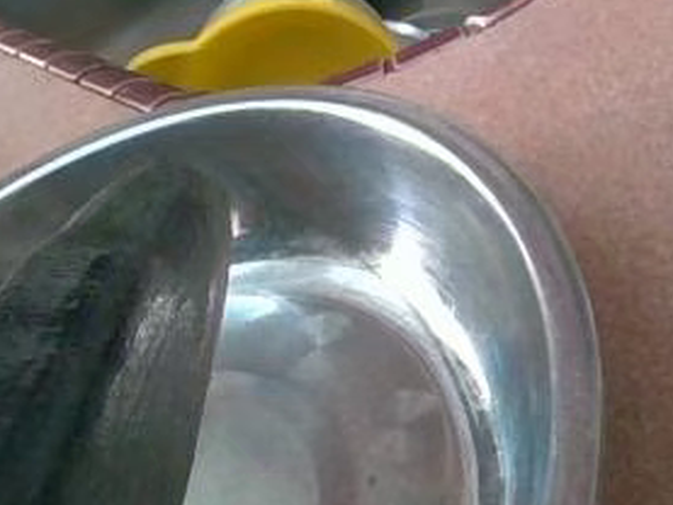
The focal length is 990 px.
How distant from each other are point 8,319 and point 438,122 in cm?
9.3

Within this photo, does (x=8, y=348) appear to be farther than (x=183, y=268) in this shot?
No

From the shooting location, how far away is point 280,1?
375 millimetres

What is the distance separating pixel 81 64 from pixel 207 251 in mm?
197

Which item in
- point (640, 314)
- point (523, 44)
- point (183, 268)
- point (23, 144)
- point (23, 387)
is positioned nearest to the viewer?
point (23, 387)

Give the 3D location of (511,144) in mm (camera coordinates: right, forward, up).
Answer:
(33, 182, 21)

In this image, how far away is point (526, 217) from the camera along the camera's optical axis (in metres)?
0.13

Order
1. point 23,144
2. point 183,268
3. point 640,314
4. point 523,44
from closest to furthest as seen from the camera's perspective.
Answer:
1. point 183,268
2. point 640,314
3. point 523,44
4. point 23,144

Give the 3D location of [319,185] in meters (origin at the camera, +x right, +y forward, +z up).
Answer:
(-0.003, 0.170, 0.012)

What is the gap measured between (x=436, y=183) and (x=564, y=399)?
47mm

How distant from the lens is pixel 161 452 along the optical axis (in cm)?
8.5

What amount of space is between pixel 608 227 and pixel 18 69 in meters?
0.20

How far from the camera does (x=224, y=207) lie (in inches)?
4.29

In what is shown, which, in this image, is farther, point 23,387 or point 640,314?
point 640,314

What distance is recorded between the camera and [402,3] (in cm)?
53.6

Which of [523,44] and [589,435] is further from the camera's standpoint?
[523,44]

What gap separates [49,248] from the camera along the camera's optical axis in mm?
83

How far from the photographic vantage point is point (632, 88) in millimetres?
178

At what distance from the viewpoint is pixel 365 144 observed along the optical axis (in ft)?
0.52

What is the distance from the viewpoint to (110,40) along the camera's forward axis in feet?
1.86

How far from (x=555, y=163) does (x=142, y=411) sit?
0.11 metres

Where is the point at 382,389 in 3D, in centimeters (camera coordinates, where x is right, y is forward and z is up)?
(0.8, 15.9, -2.2)
